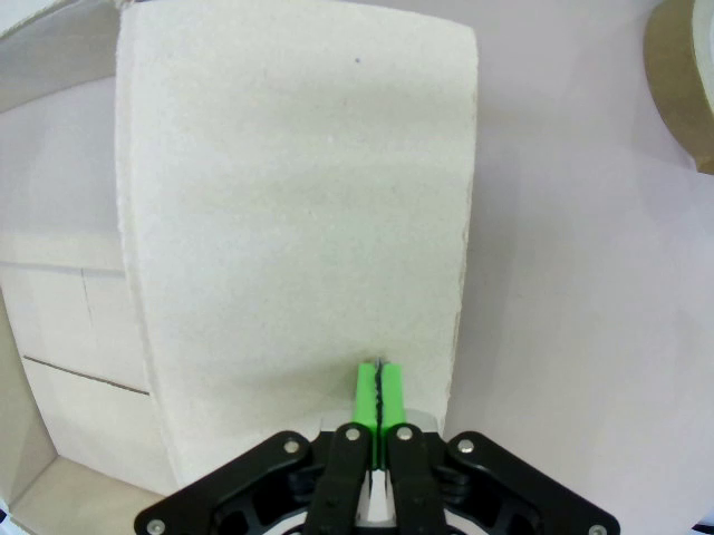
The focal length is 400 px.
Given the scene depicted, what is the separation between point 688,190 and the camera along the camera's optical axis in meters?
0.177

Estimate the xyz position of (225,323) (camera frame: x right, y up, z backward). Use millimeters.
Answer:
(-42, -15, -120)

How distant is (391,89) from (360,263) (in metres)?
0.052

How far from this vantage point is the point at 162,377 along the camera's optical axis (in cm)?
12.5

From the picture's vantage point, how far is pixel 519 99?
178 millimetres

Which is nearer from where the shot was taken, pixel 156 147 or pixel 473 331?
pixel 156 147

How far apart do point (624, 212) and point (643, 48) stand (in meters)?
0.100

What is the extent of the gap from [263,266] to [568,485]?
287mm

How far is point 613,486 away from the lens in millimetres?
248

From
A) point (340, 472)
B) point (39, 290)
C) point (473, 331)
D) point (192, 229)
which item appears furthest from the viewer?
point (39, 290)

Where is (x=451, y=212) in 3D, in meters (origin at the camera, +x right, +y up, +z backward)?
(0.029, 0.020, -0.119)

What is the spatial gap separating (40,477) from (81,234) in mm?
276

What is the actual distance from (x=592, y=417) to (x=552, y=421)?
31 millimetres

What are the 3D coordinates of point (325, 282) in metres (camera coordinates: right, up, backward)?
(-0.010, -0.002, -0.120)

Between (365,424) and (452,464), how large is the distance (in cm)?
2.8

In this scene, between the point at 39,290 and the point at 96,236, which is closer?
the point at 96,236

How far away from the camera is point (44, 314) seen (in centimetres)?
25.0

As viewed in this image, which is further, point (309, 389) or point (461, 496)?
point (309, 389)

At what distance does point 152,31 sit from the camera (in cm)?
9.1

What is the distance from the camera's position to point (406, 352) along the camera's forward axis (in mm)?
134

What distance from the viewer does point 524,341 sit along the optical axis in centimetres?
21.7

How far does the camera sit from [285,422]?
0.134m

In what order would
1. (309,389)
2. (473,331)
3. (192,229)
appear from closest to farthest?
(192,229)
(309,389)
(473,331)
